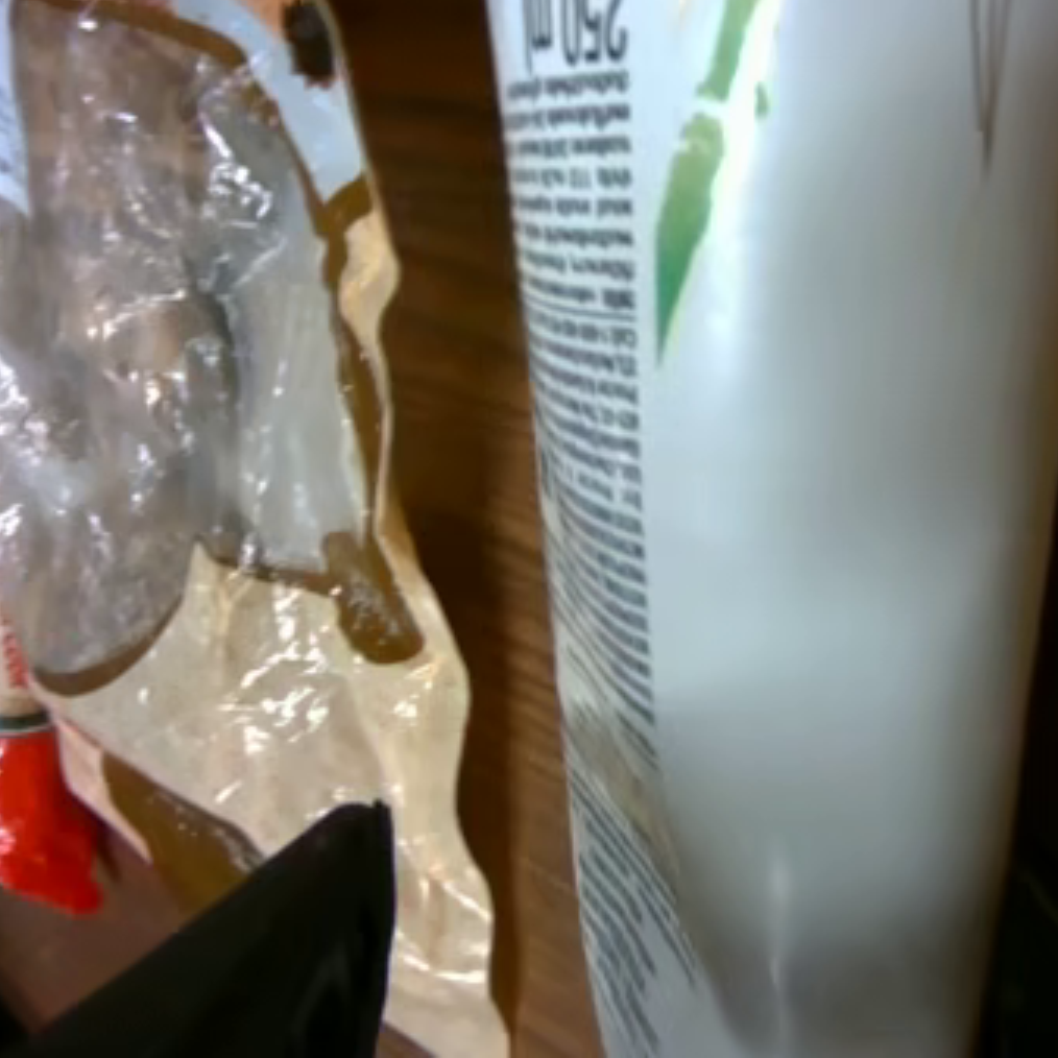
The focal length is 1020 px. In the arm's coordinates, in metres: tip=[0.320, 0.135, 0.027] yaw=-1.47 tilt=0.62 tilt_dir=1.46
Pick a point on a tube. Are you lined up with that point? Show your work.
Tube: pixel (809, 104)
Going straight down, the gripper lands at: (850, 697)
Gap right in the picture ~ 0.019 m (as if seen from straight overhead; perspective puts the point's pixel left of the landing spot)
Gap up in the picture ~ 0.064 m
Picture right, in the arm's axes = (cos(yaw), sin(yaw)) = (cos(-1.47), sin(-1.47)) = (0.101, -0.995)
Picture up, in the arm's axes = (-sin(yaw), cos(yaw)) = (0.995, 0.101)
Move = gap right * picture right + gap up * picture up = 0.019 * (0.101, -0.995) + 0.064 * (0.995, 0.101) = (0.066, -0.012) m
Goal = tip + move = (0.320, 0.135) + (0.066, -0.012) = (0.386, 0.123) m
Distance to move = sqrt(0.066**2 + (-0.012)**2) = 0.067 m
Lined up (within 0.02 m)? 0.067 >= 0.02, so no
